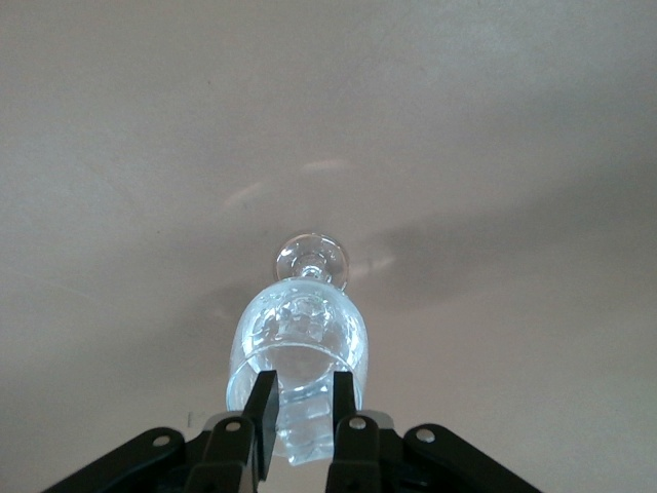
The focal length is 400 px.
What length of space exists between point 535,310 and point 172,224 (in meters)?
0.353

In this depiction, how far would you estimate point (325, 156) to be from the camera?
34.5 centimetres

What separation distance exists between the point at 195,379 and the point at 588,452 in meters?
0.429

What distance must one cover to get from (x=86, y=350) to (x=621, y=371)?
54.3 centimetres

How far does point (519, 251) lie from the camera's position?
367mm

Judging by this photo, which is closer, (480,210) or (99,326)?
(480,210)

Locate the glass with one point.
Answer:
(308,324)

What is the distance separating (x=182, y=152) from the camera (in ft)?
1.130

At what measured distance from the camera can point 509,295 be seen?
1.243 feet

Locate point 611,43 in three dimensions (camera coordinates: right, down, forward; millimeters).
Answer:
(228, -166, 320)

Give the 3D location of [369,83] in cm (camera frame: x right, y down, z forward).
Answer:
(3.2, -13.7, 32.9)

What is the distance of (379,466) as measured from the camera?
9.3 cm

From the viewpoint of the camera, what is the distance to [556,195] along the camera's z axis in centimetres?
35.3

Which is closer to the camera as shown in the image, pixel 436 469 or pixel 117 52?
pixel 436 469

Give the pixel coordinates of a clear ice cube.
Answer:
(305, 430)

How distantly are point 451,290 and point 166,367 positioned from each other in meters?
0.294

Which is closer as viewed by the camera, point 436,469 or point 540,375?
point 436,469

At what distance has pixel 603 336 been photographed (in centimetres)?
39.0

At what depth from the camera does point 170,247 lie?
1.206 ft
